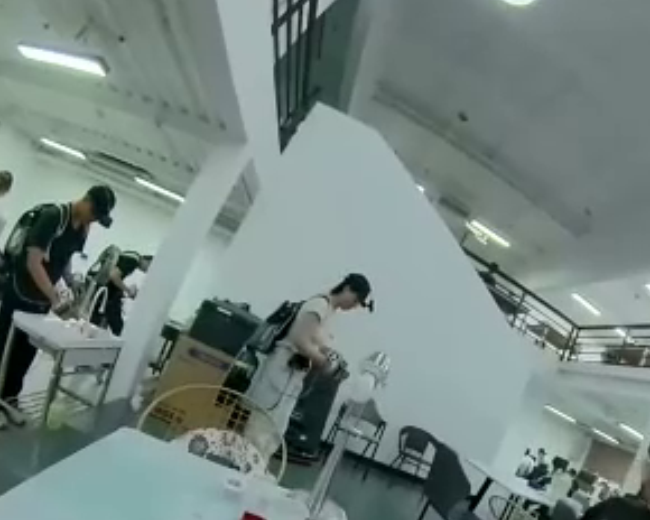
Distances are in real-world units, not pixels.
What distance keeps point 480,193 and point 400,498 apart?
20.793 ft

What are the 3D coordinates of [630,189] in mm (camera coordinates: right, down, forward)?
(4753, -1544, 4343)

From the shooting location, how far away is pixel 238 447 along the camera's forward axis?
116.9 cm

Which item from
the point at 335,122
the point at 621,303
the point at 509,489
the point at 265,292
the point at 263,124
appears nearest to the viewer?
the point at 509,489

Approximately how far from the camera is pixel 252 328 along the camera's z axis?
110.70 inches

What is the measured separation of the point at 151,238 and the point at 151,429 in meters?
3.797

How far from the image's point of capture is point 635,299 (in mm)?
4544

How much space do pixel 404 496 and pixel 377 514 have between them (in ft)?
2.259

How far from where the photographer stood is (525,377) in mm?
3542

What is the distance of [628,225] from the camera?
178.20 inches

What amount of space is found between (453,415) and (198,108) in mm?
4201

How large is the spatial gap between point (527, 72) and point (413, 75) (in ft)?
6.265

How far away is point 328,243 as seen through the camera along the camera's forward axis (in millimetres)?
3750

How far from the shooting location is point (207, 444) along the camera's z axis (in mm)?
1141

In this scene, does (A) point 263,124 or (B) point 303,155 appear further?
(B) point 303,155

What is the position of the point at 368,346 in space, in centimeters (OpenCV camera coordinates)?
(44.6, 89.3, 347.9)

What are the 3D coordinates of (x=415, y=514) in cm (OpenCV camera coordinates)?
(72.6, 217.7, 229.1)

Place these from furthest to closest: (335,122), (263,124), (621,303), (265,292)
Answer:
(621,303)
(335,122)
(265,292)
(263,124)

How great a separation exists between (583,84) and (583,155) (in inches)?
51.92

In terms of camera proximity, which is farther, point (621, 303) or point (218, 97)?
point (621, 303)

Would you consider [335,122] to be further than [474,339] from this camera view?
Yes

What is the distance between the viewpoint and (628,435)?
3456 mm

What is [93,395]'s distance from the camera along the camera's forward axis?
2.295m
